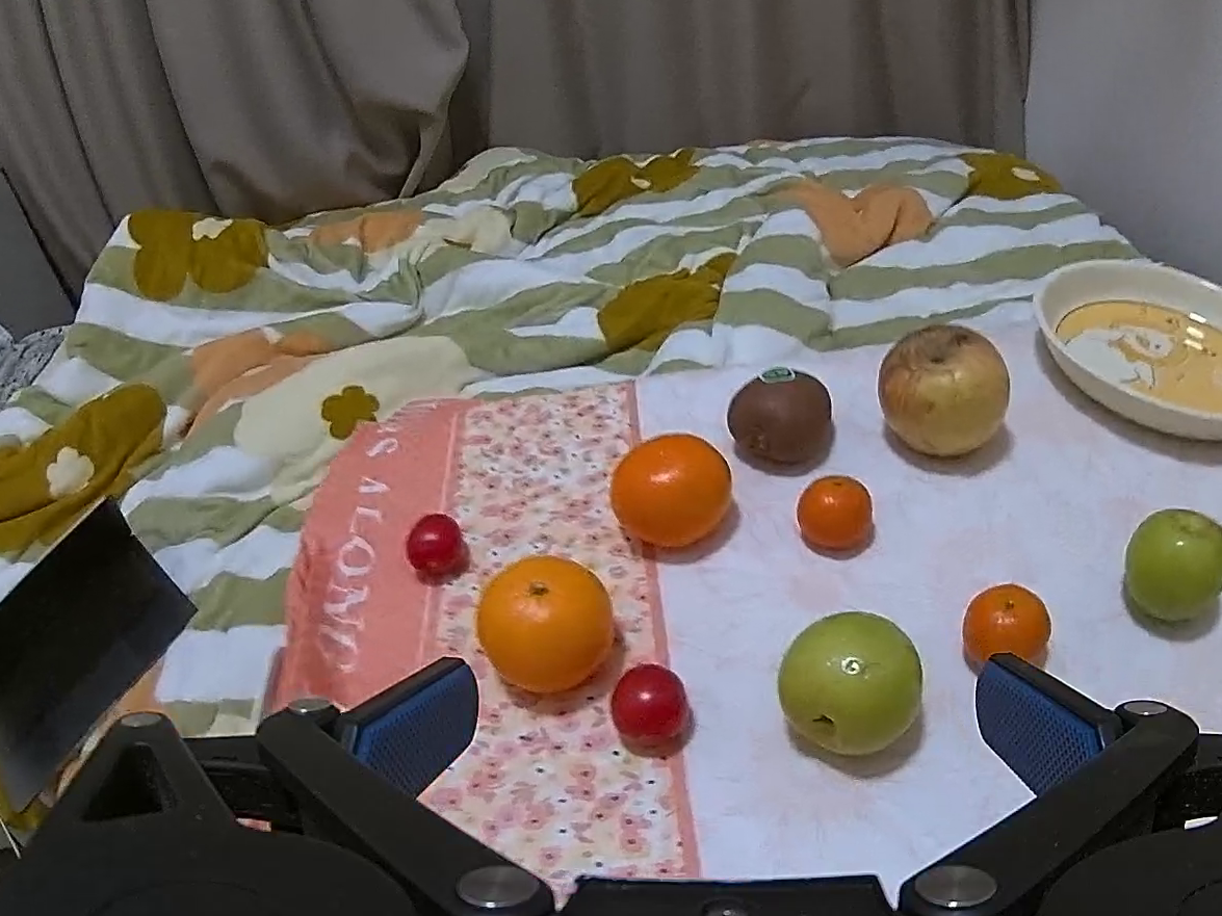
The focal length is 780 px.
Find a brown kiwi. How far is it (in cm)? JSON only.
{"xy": [783, 413], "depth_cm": 40.5}
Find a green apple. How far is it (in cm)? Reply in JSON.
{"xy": [847, 680], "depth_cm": 26.9}
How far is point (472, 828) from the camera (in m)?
0.275
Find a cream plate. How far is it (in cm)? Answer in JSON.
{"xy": [1165, 346], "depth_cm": 48.4}
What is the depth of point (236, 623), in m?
0.600
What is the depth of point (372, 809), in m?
0.073
